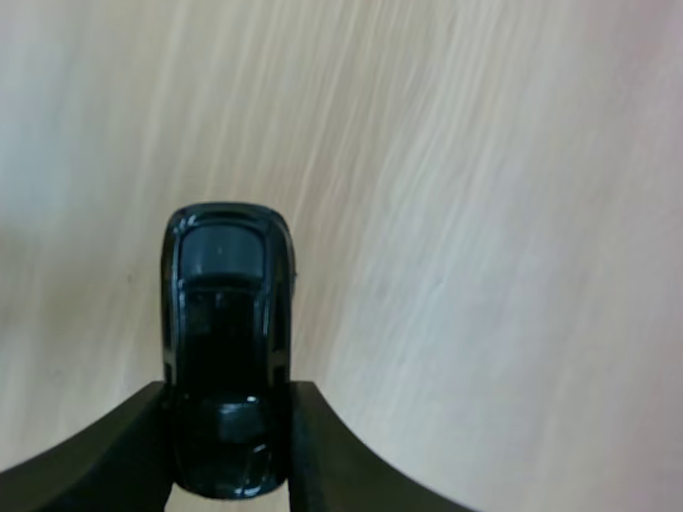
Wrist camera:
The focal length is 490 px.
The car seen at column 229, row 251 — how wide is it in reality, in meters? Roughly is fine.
0.03 meters.
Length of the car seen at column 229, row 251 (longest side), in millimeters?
68 millimeters.
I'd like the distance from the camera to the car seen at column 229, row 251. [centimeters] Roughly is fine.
10 centimeters.
